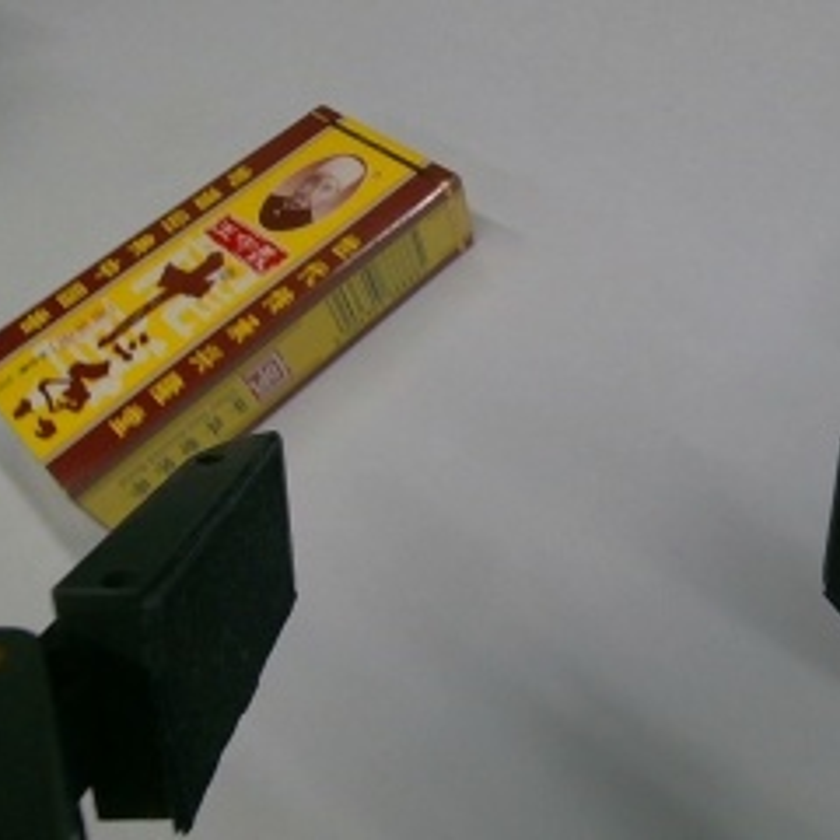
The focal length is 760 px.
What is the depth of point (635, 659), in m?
0.148
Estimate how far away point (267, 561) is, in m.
0.088
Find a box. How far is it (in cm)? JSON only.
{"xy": [208, 316], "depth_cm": 18.1}
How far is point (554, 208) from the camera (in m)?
0.219
